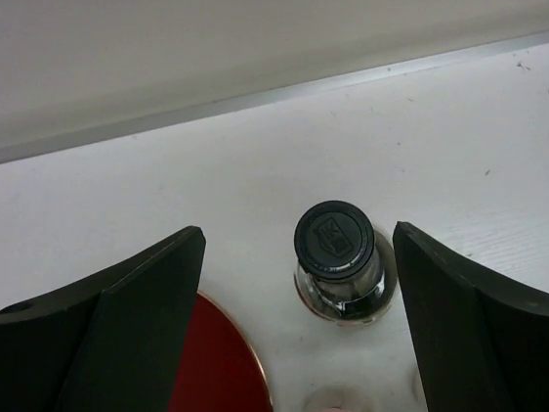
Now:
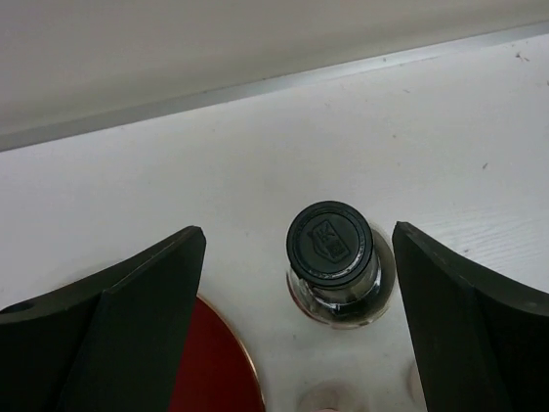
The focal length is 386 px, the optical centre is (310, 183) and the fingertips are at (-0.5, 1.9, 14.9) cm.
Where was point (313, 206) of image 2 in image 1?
[319, 205]
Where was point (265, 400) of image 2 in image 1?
[273, 402]
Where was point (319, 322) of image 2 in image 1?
[326, 319]
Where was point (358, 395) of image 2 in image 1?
[364, 396]
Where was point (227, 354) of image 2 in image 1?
[235, 355]
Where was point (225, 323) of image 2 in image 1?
[233, 325]
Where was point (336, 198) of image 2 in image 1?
[341, 198]
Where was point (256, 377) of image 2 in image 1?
[264, 378]
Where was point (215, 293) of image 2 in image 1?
[224, 295]
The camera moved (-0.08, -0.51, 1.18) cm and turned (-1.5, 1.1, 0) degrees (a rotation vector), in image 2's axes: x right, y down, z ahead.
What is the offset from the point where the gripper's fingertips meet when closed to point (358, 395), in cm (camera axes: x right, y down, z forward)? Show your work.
Same point in image 1: (364, 396)
Lens distortion: small
Corrected for the turn = (364, 396) rotated by (1.5, -1.1, 0) degrees = (356, 382)
Parallax in y = 382 - 395 = -13 px
Pixels from centre = 382 - 183 = 199 px
Depth = (focal length × move down - pixels from centre × move ahead) / parallax = (386 × (-0.51) - 199 × 1.18) / (-13) = (-196.86 - 234.82) / (-13) = -431.68 / (-13) = 33.2 cm
Right of the camera ≈ 4.2 cm
Down from the camera ≈ 18.5 cm
From the fingertips = (right, down, depth) - fingertips = (4.2, 18.5, 33.2) - (-0.5, 1.9, 14.9) = (4.7, 16.6, 18.3) cm
Between the fingers? no
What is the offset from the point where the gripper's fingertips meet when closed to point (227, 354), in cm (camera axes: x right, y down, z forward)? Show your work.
Same point in image 1: (235, 355)
Lens distortion: small, but the parallax is too slight for a reliable depth
Estimated depth ≈ 35.7 cm
Right of the camera ≈ -7.8 cm
Down from the camera ≈ 16.0 cm
From the fingertips = (right, down, depth) - fingertips = (-7.8, 16.0, 35.7) - (-0.5, 1.9, 14.9) = (-7.3, 14.1, 20.8) cm
Between the fingers? no
